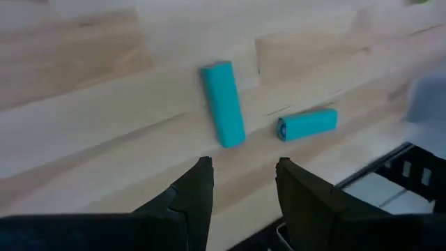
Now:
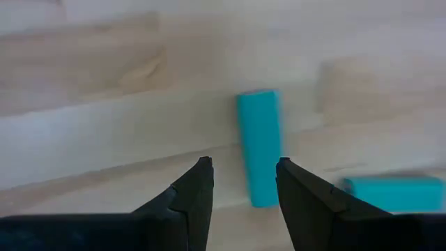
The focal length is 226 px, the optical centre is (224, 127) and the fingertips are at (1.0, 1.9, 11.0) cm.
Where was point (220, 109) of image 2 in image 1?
[189, 80]
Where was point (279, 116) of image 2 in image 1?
[235, 81]
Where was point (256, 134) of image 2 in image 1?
[220, 96]
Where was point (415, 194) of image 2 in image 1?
[321, 120]
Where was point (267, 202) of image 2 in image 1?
[234, 144]
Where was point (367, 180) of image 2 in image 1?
[293, 117]
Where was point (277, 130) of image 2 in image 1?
[234, 90]
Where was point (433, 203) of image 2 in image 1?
[331, 125]
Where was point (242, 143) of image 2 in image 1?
[210, 106]
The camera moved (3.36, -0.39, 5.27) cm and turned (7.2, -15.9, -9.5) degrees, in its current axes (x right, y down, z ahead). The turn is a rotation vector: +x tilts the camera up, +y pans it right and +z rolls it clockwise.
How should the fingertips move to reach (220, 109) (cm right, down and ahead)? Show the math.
Match in image 1: (189, 80)
Lens distortion: small
Corrected for the turn = (189, 80) rotated by (-7.2, 15.9, 9.5) degrees = (258, 109)
Disparity in x = 258 − 220 = 38 px
Pixels from centre = 258 − 224 = 34 px
Depth = (focal length × move right − pixels from centre × move ahead) / disparity = (226 × 3.36 − 34 × 5.27) / 38 = (759.36 − 179.18) / 38 = 580.18 / 38 = 15.3 cm
Right of the camera = (x − centre x) × depth / focal length = (220 − 224) × 15.3 / 226 = -0.3 cm
Down from the camera = (y − centre y) × depth / focal length = (109 − 127) × 15.3 / 226 = -1.2 cm
From the fingertips = (right, down, depth) − fingertips = (-0.3, -1.2, 15.3) − (1.0, 1.9, 11.0) = (-1.3, -3.1, 4.3) cm
Would closing now pinch that exact spot? no
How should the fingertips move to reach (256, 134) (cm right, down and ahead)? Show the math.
Match in image 1: (220, 96)
Lens distortion: small
Corrected for the turn = (220, 96) rotated by (-7.2, 15.9, 9.5) degrees = (287, 129)
Disparity in x = 287 − 256 = 31 px
Pixels from centre = 287 − 224 = 63 px
Depth = (focal length × move right − pixels from centre × move ahead) / disparity = (226 × 3.36 − 63 × 5.27) / 31 = (759.36 − 332.01) / 31 = 427.35 / 31 = 13.8 cm
Right of the camera = (x − centre x) × depth / focal length = (256 − 224) × 13.8 / 226 = 2.0 cm
Down from the camera = (y − centre y) × depth / focal length = (134 − 127) × 13.8 / 226 = 0.4 cm
From the fingertips = (right, down, depth) − fingertips = (2.0, 0.4, 13.8) − (1.0, 1.9, 11.0) = (1.0, -1.5, 2.8) cm
Would closing now pinch that exact spot? no
